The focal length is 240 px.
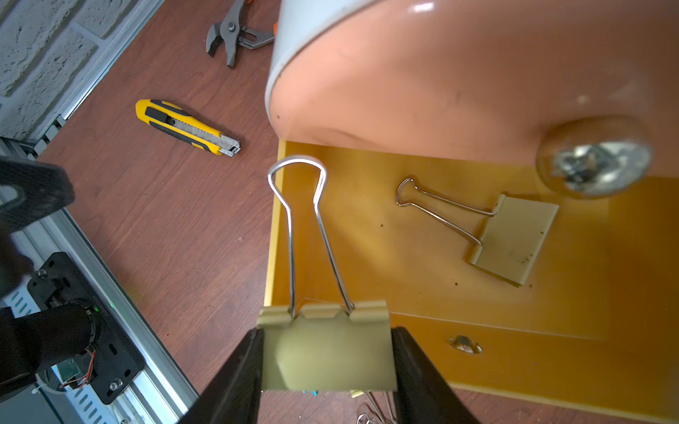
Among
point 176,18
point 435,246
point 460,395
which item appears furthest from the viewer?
point 176,18

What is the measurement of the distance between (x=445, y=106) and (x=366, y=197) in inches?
4.67

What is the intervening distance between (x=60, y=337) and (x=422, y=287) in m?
0.41

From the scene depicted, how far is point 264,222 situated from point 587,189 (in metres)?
0.28

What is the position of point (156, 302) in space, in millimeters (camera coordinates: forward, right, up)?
(311, -227, -114)

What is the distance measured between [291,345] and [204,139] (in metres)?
0.28

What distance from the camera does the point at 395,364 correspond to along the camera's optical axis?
0.274 ft

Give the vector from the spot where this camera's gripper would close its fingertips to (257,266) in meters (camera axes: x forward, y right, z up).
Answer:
(0.201, -0.091, -0.016)

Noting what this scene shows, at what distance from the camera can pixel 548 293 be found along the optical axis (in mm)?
162

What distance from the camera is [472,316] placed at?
0.551 feet

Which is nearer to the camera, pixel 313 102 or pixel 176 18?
pixel 313 102

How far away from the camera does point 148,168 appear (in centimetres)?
31.8

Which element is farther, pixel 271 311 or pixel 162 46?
pixel 162 46

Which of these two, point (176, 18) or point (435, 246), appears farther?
point (176, 18)

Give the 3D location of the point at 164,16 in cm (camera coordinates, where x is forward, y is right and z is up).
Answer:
(32.5, -22.6, 24.6)

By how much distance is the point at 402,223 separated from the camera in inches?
7.05

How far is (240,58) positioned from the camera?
306 mm

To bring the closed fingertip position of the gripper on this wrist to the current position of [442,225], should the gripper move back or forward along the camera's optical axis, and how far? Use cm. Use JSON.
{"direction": "forward", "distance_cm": 8.0}

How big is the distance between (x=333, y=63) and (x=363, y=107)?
0.02m

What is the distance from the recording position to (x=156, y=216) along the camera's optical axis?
0.31m

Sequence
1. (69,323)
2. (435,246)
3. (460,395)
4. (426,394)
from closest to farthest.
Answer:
(426,394) < (435,246) < (460,395) < (69,323)

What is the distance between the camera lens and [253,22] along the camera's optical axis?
0.30 metres

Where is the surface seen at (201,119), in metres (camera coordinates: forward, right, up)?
(0.310, -0.167, 0.108)

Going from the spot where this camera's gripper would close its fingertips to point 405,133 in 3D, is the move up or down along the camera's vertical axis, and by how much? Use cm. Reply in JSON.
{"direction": "up", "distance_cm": 7.5}

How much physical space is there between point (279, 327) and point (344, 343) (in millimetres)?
24

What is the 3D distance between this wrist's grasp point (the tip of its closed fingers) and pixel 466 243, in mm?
128

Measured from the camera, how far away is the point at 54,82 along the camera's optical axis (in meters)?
0.36
